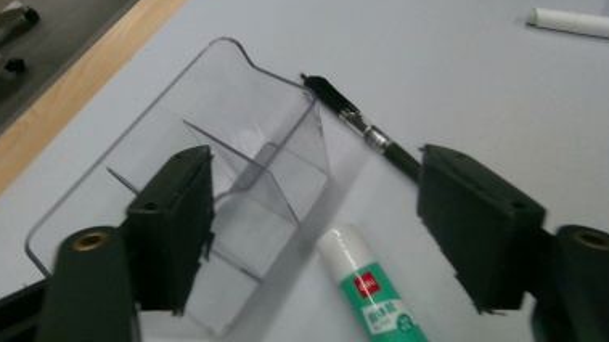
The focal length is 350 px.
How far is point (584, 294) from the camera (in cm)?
5.2
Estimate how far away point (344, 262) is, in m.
0.183
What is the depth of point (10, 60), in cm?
145.8
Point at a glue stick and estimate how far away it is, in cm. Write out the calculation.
Position in the image: (373, 294)
Edge pixels: (350, 303), (388, 278)
Size in the image = √((388 − 350)² + (303 − 278)²) = 45 px
Physical size ≈ 2.3 cm
Depth = focal length × physical size / size in the image = 350 × 2.3 / 45 = 17.9 cm
